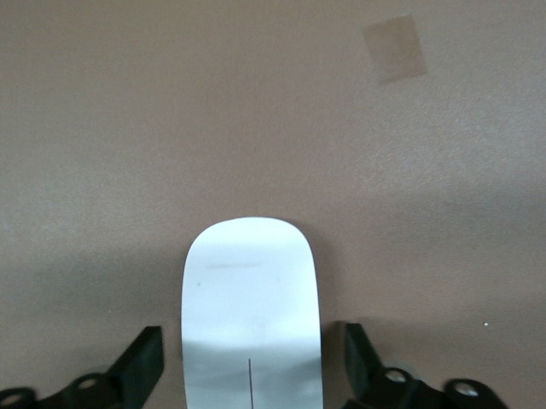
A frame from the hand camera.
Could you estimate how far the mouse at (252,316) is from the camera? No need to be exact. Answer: Approx. 0.14 m.
